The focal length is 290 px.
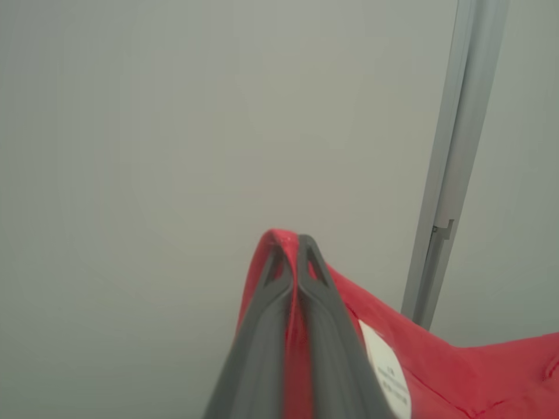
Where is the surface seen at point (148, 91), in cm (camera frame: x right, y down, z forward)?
(-13.9, -12.6, 31.8)

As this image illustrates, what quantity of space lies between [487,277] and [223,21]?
56.9 cm

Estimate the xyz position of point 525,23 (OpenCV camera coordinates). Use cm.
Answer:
(33.5, -25.6, 36.1)

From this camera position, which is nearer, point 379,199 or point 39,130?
point 39,130

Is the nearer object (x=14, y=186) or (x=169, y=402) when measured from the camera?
(x=14, y=186)

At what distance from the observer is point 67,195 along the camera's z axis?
0.334m

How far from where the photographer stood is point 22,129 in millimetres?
305

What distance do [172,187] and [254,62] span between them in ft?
0.568

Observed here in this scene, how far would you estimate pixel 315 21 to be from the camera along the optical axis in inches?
12.74

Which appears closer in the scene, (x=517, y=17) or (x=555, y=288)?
(x=517, y=17)

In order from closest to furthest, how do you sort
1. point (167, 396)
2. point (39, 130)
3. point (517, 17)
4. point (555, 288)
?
point (39, 130) → point (517, 17) → point (167, 396) → point (555, 288)

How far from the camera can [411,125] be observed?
15.02 inches

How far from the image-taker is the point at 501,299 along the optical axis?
0.504 meters

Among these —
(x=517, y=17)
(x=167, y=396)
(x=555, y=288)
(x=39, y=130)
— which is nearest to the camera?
(x=39, y=130)

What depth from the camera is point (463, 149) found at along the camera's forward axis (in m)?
0.408

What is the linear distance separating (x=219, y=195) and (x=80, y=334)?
27.1 centimetres

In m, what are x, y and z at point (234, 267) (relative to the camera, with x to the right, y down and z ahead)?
(-0.060, 0.080, 0.395)

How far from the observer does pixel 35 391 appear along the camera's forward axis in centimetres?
40.3

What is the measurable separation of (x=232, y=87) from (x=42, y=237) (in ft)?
0.923

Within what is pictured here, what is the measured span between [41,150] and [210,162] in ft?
0.569

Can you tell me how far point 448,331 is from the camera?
1.678 ft

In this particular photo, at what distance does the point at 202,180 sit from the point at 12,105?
19.8 cm

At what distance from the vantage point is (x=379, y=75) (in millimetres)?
354
